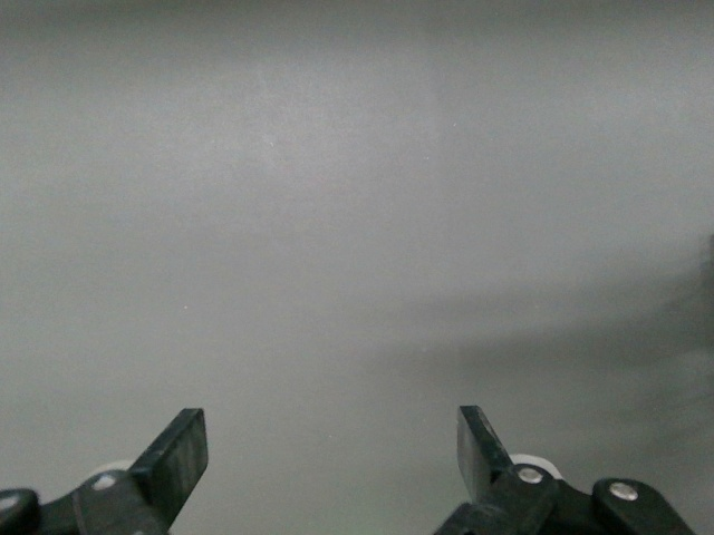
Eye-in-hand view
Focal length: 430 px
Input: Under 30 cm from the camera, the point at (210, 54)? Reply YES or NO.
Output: NO.
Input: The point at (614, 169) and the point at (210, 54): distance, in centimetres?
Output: 52.2 cm.
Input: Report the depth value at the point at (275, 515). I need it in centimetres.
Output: 63.7 cm.
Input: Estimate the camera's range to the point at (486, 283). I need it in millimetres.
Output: 565 mm.
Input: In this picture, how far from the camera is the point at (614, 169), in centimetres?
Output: 53.4 cm.
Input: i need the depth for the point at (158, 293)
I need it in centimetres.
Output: 58.7 cm.
